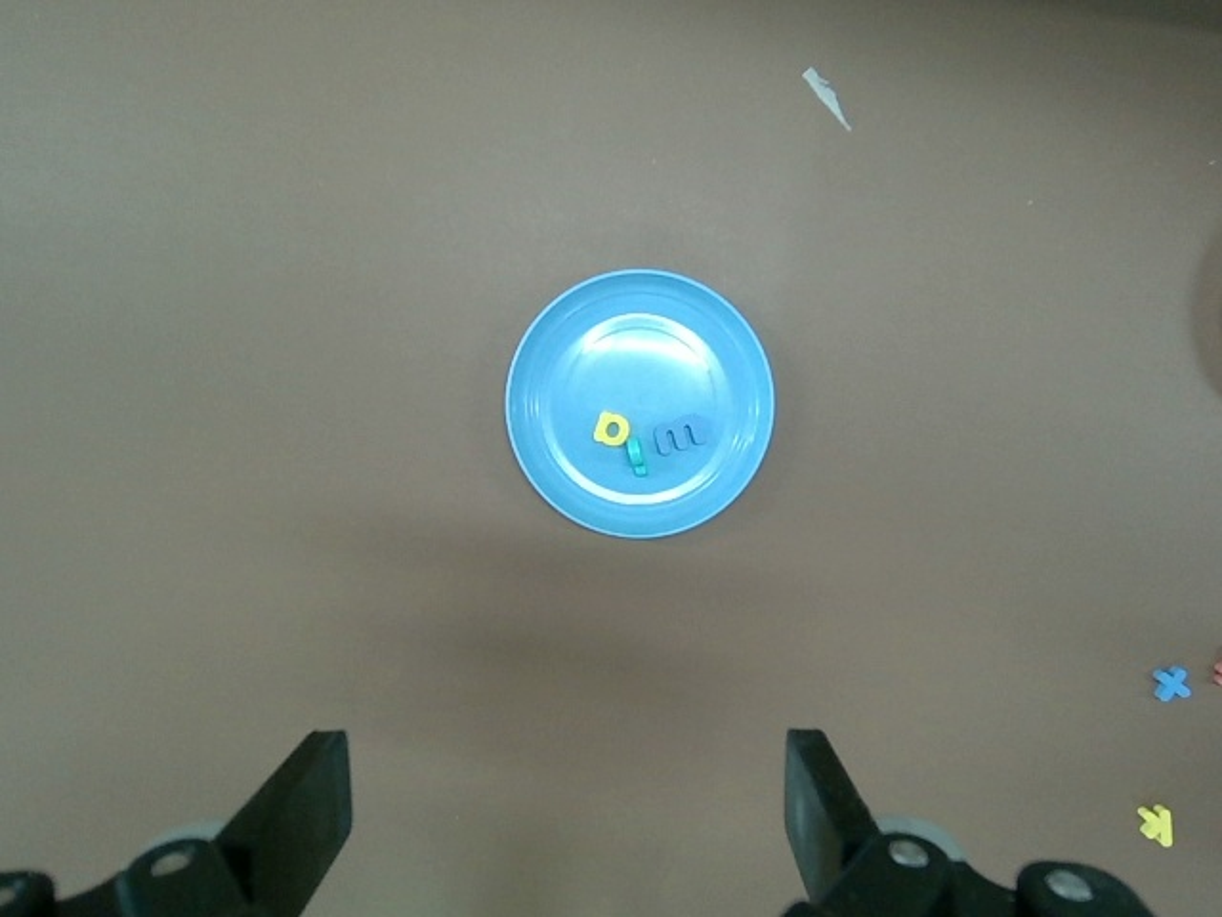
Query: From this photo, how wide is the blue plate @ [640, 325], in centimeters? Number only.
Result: 19.9
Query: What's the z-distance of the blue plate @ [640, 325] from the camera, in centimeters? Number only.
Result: 55.7
